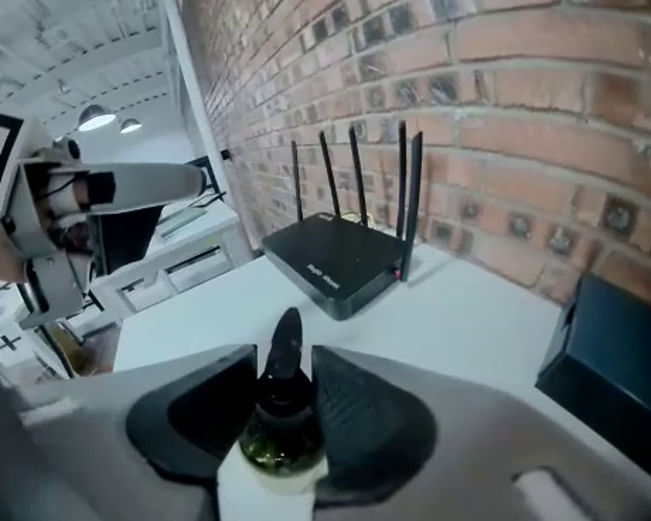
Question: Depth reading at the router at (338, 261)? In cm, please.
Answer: Looks like 33 centimetres.

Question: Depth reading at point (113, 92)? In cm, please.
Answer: Looks like 214 centimetres.

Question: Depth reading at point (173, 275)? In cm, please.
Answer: Looks like 172 centimetres.

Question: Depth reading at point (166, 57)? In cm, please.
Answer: Looks like 159 centimetres.

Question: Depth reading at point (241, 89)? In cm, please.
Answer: Looks like 75 centimetres.

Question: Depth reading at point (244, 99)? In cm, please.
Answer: Looks like 78 centimetres.

